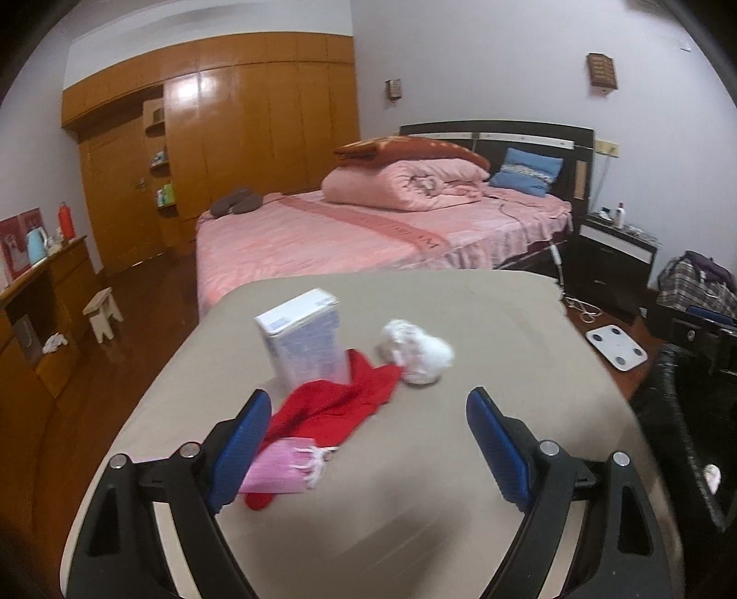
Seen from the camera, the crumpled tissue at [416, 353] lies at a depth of 24.7 cm.
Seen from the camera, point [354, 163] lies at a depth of 119.3 cm.
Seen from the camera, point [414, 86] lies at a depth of 207.6 cm.
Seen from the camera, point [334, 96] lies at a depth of 264.5 cm.
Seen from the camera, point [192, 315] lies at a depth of 152.7 cm.
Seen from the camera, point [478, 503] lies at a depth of 15.9 cm.
